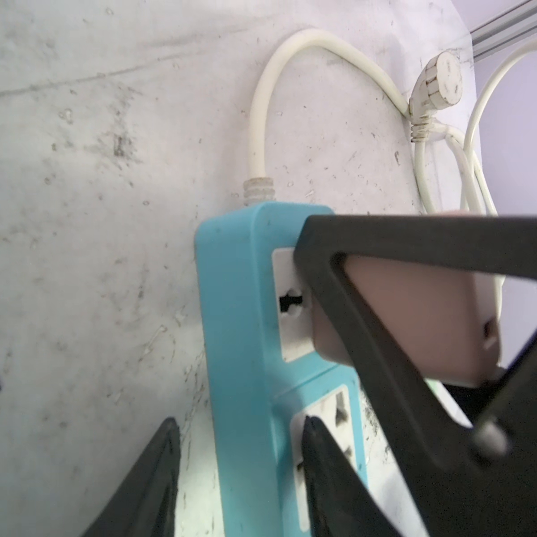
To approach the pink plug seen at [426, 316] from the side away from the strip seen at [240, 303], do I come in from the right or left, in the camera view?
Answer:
Right.
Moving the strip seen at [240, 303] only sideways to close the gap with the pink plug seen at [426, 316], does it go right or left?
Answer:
Right.
